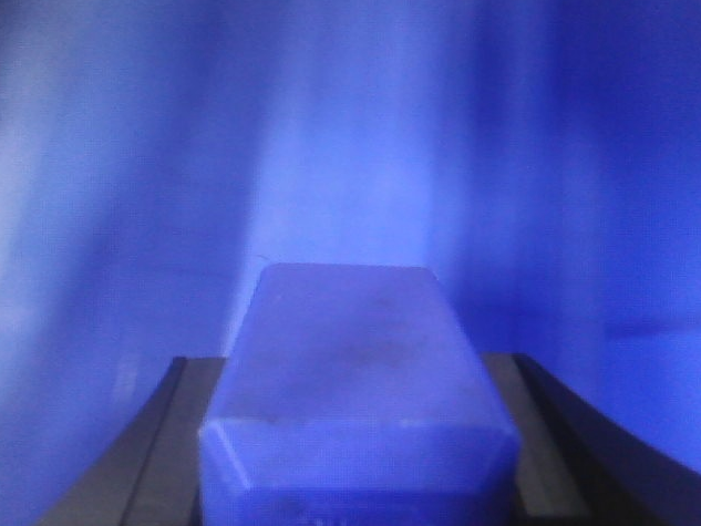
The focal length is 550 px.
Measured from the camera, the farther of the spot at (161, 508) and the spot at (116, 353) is the spot at (116, 353).
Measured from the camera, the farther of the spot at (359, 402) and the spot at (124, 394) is the spot at (124, 394).
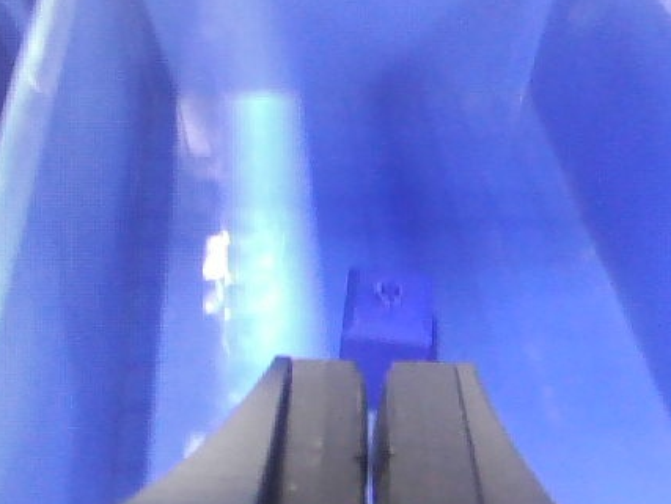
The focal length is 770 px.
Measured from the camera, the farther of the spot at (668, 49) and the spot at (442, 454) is the spot at (668, 49).
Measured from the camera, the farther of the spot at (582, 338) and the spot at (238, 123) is the spot at (238, 123).
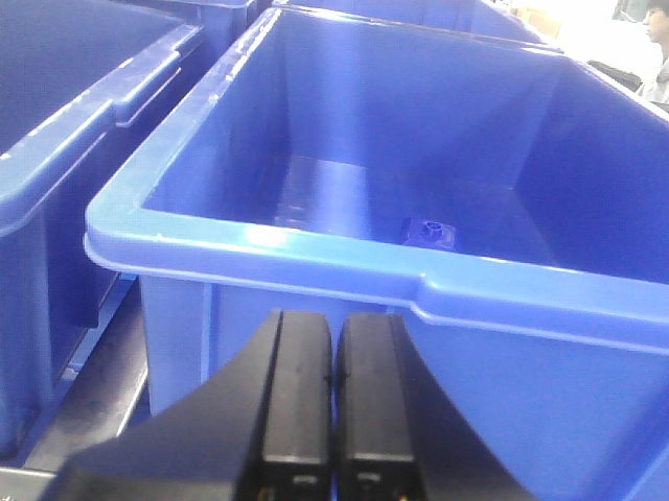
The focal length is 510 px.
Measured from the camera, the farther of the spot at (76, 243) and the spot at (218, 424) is the spot at (76, 243).
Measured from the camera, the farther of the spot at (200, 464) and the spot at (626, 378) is the spot at (626, 378).
